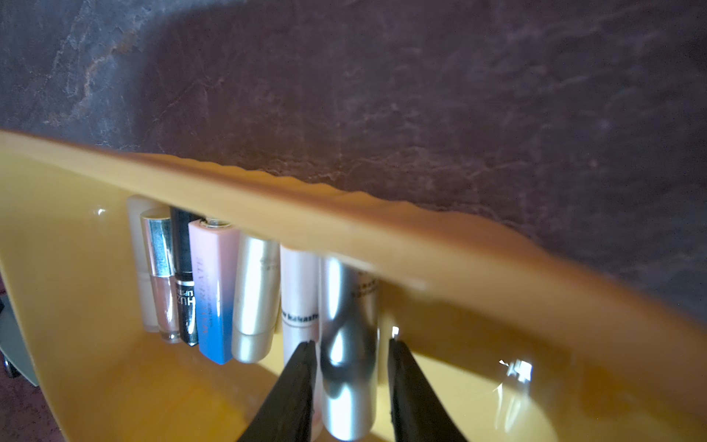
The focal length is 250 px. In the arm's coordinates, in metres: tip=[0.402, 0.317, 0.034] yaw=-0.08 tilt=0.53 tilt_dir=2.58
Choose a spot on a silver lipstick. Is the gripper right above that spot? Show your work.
Silver lipstick: at (347, 398)
Going straight down, the gripper lands at: (350, 357)
Gap right in the image ≈ 0.002 m
Gap up in the image ≈ -0.011 m
Image right, in the arm's axes = (cos(yaw), sin(yaw)) = (cos(-0.08), sin(-0.08)) = (0.997, -0.080)
Image up, in the arm's axes = (-sin(yaw), cos(yaw)) = (0.080, 0.997)
Move = gap right × image right + gap up × image up = 0.002 × (0.997, -0.080) + (-0.011) × (0.080, 0.997) = (0.001, -0.011) m
Target = tip + move = (0.402, 0.317) + (0.001, -0.011) = (0.403, 0.306) m
Length of the move = √(0.001² + (-0.011)²) = 0.011 m
Lined up (within 0.02 m)? 0.011 < 0.02, so yes
